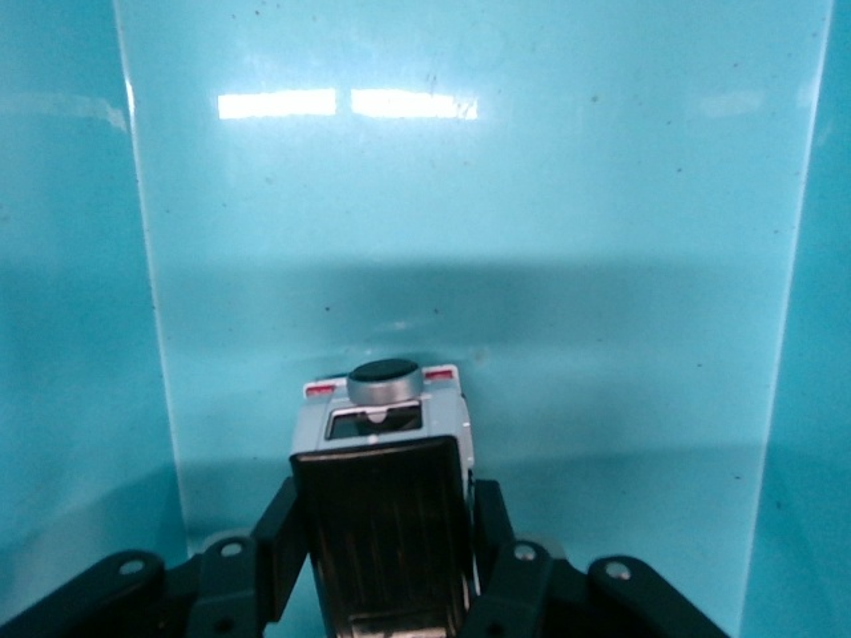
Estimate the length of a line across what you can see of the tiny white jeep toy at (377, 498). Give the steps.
Physical size ≈ 4.4 cm
Endpoints: (299, 500), (469, 497)
Size in the image = √((469 − 299)² + (500 − 497)²) = 170 px
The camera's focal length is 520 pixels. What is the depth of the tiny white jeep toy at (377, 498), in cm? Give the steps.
Distance from the camera = focal length × physical size ÷ size in the image = 520 × 4.4 ÷ 170 = 13.5 cm
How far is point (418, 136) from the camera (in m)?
0.163
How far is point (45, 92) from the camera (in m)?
0.125
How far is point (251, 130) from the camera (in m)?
0.161
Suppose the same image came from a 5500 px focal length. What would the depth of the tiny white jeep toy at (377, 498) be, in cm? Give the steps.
Distance from the camera = focal length × physical size ÷ size in the image = 5500 × 4.4 ÷ 170 = 142.4 cm
